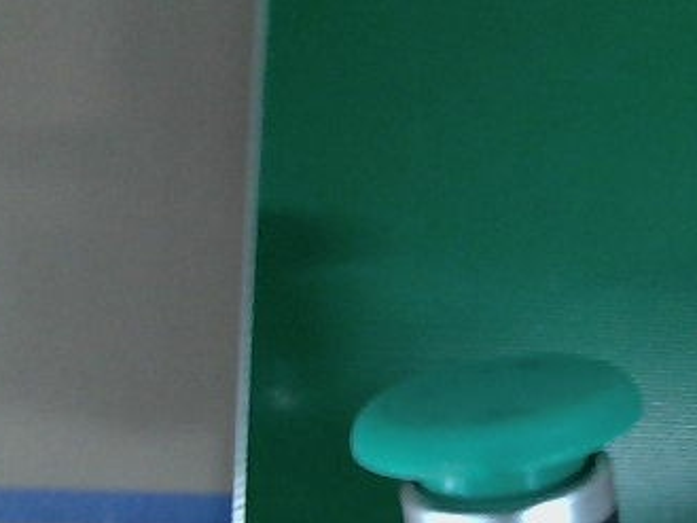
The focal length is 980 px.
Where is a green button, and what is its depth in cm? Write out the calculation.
Pixel: (505, 426)
Edges: (352, 451), (641, 410)
Apparent size = sqrt((641 - 352)^2 + (451 - 410)^2) = 292 px
Actual size: about 4.6 cm
Depth = focal length * actual size / apparent size = 980 * 4.6 / 292 = 15.4 cm
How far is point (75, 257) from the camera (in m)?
0.25
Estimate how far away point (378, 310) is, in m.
0.20
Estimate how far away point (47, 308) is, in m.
0.25
